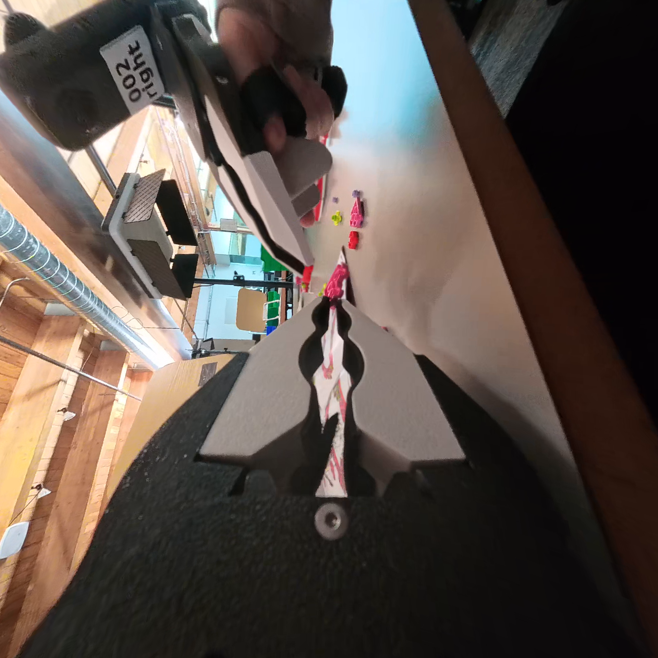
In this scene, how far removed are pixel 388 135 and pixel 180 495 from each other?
8.93 inches

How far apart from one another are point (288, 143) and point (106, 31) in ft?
0.355

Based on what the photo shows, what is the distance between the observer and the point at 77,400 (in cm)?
388.0

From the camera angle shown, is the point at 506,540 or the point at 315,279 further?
the point at 315,279

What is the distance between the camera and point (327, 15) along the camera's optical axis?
0.172m

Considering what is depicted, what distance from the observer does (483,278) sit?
0.100 m

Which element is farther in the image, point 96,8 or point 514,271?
point 96,8

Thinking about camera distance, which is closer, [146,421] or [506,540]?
[506,540]

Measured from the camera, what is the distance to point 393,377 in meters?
0.086

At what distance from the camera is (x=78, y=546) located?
343.7 centimetres

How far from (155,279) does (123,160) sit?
5342 millimetres

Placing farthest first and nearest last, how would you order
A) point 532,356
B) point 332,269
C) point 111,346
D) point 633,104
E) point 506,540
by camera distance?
point 111,346 → point 332,269 → point 633,104 → point 532,356 → point 506,540

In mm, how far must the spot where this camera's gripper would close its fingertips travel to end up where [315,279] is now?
332

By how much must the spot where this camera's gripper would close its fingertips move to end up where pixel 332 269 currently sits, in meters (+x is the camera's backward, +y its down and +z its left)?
(-0.199, -0.060, -0.004)

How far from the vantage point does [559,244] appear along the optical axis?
0.313 feet

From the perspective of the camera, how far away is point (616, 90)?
0.407ft

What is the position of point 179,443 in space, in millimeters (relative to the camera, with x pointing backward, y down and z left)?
(-67, 28, 36)

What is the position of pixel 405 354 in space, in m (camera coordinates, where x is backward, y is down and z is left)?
(-0.096, 0.009, -0.027)

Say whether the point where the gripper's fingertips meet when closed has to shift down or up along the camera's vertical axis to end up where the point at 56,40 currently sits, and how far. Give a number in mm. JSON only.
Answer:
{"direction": "up", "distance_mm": 132}

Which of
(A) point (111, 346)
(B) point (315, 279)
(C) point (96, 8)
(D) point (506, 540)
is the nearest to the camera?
(D) point (506, 540)

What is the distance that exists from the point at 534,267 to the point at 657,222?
0.040 m

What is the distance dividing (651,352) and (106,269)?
13.437 ft

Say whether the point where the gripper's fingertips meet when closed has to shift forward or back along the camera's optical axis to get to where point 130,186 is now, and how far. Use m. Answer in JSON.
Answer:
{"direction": "forward", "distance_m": 0.497}

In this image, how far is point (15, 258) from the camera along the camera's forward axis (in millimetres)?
2055

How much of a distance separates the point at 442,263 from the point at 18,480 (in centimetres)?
414.9

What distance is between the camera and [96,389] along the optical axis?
13.484 feet

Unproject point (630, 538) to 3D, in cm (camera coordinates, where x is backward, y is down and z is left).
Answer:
(-6.1, 4.6, -6.7)
